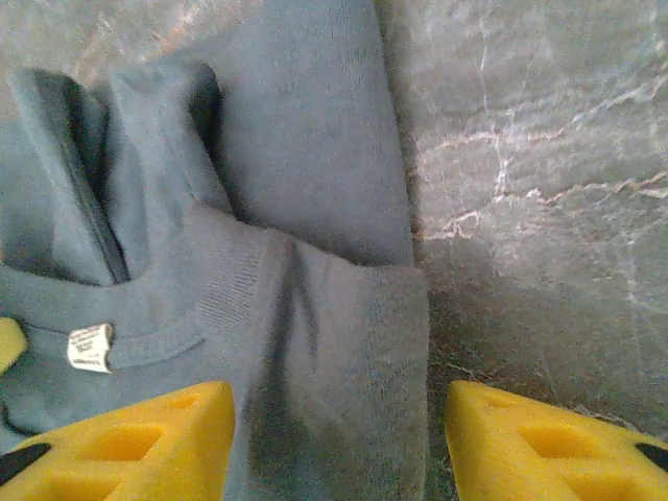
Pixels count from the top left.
Dragging the small white tag at [89, 343] to the left in the image: away from the centre or toward the centre?
Answer: away from the centre
A stop to keep the small white tag at [89, 343] from being shoved away by the gripper should go on which side of the small white tag at [89, 343], right or left, in the camera's view?
Answer: left
